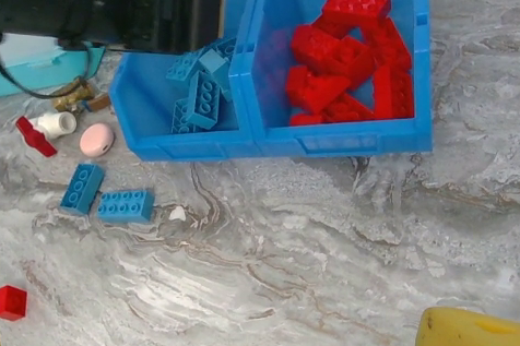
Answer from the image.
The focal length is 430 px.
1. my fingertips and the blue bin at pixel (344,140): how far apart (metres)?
0.311 m
